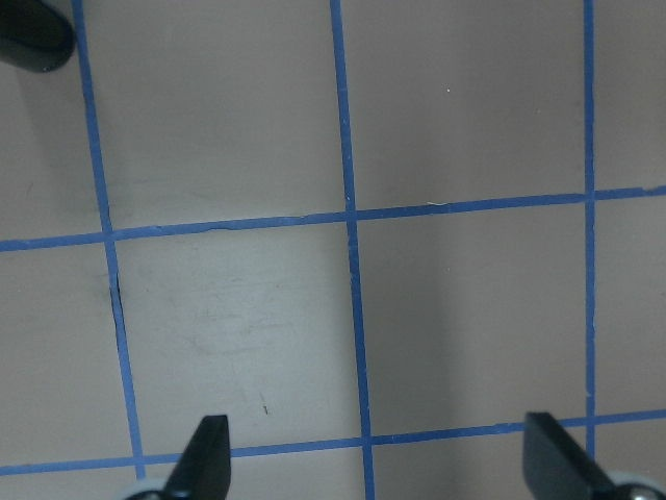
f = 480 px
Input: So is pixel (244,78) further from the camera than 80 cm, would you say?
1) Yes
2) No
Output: 2) No
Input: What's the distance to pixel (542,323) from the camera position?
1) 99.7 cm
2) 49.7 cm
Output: 2) 49.7 cm
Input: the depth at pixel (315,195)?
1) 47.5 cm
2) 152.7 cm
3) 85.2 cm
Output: 1) 47.5 cm
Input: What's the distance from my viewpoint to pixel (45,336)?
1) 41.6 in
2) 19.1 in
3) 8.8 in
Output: 2) 19.1 in
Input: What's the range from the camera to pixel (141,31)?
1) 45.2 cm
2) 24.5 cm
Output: 1) 45.2 cm
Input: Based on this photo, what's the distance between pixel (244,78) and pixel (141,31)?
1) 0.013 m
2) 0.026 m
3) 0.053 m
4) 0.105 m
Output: 4) 0.105 m
